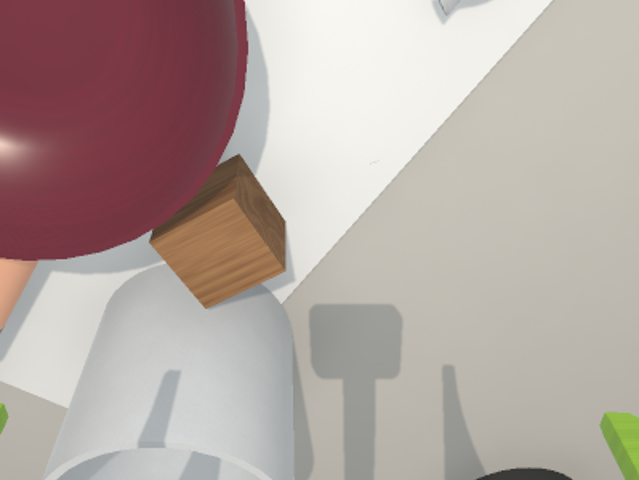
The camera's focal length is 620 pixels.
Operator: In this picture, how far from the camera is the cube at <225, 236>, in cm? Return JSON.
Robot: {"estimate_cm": 22.3}
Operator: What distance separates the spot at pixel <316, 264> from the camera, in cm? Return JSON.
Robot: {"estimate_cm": 27.7}
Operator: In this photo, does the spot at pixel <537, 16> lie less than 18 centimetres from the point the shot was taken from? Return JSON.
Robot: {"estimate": false}
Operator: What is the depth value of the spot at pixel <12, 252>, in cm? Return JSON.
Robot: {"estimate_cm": 21.5}
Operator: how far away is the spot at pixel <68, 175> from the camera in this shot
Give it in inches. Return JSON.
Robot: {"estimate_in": 9.0}
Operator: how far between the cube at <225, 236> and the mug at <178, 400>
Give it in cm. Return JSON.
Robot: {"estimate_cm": 6.0}
